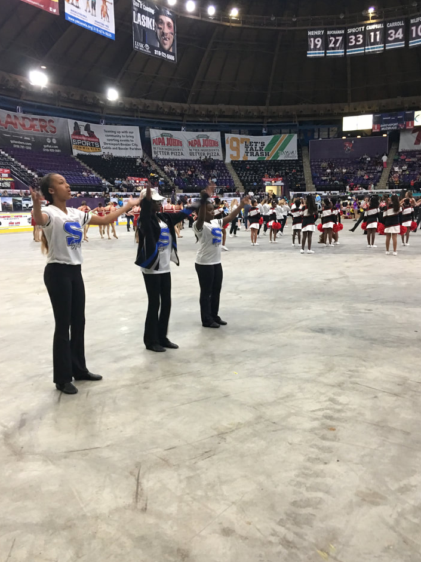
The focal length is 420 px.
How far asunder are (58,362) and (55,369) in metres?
0.07

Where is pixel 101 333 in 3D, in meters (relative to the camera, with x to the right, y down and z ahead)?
(-1.34, 0.65, 5.11)

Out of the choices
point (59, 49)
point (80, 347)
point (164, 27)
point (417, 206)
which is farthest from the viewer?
point (59, 49)

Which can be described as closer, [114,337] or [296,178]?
[114,337]

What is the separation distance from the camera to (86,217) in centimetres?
380

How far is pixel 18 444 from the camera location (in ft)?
8.96

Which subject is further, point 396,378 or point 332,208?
point 332,208

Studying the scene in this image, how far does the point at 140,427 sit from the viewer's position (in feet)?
9.46

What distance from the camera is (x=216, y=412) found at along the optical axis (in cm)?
307

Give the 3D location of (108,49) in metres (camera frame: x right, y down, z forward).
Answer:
(-8.48, -19.37, 35.29)

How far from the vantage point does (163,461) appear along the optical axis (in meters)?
2.48

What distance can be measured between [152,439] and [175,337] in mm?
2259

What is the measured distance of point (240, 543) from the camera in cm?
184

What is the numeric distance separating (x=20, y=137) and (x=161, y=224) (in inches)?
1361

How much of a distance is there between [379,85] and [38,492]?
48.8m

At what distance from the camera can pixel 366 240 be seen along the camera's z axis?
16214 millimetres

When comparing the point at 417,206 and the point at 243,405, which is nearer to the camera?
the point at 243,405

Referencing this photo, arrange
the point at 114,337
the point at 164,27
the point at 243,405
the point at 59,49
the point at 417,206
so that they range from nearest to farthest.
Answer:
the point at 243,405, the point at 114,337, the point at 417,206, the point at 164,27, the point at 59,49

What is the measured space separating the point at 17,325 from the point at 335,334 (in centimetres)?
405

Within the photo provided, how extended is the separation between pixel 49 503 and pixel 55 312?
5.62ft

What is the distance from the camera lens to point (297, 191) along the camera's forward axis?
39.0m

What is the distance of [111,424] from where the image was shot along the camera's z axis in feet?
9.68

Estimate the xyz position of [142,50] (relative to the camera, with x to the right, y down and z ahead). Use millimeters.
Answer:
(-4033, -13663, 24997)
